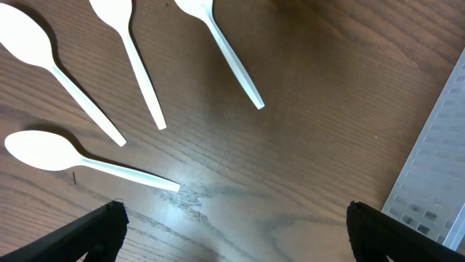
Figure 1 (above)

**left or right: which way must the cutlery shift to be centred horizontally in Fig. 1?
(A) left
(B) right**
B

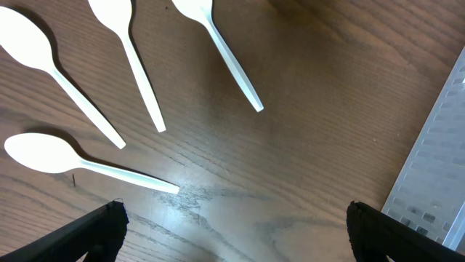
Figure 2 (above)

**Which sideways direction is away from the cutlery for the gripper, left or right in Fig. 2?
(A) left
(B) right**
B

